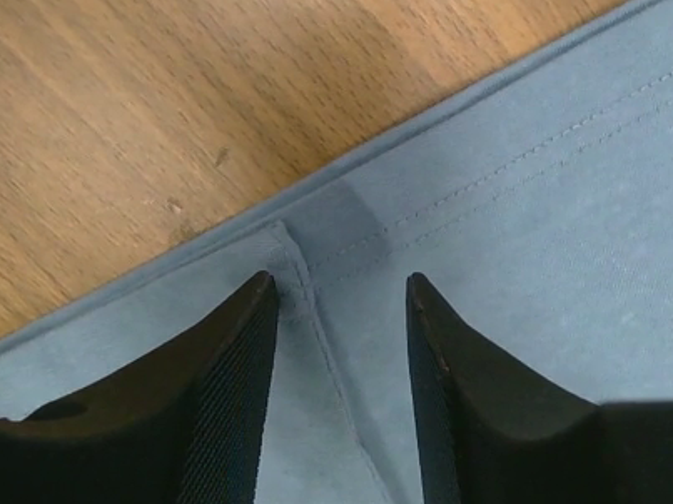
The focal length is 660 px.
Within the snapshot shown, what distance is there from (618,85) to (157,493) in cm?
13.6

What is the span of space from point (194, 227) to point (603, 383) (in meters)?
0.12

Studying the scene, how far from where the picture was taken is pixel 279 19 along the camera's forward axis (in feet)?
0.48

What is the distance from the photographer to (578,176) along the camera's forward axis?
159mm

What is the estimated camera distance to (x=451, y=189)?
0.16 meters

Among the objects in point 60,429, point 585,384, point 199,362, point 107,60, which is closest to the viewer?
point 60,429

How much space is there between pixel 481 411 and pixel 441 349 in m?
0.03

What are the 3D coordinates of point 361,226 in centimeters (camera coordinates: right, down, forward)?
(0.6, -0.6, 16.1)

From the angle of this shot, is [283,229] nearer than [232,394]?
No

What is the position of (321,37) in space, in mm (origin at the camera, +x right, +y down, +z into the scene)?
(-3, -50, 148)

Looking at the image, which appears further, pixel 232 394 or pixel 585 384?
pixel 585 384

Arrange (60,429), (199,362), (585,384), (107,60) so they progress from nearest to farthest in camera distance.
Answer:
1. (60,429)
2. (199,362)
3. (107,60)
4. (585,384)

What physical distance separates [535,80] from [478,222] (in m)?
0.04

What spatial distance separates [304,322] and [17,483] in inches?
4.71

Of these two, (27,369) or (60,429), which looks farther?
(27,369)

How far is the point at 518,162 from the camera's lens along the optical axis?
15.7 centimetres

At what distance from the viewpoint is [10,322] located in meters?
0.17

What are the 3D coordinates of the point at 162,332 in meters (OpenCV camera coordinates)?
(-0.043, 0.020, 0.168)

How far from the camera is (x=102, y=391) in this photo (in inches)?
3.38

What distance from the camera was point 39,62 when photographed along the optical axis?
149 millimetres

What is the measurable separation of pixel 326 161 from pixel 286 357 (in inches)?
2.03

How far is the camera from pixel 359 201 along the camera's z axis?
159 mm

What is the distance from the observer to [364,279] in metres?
0.17
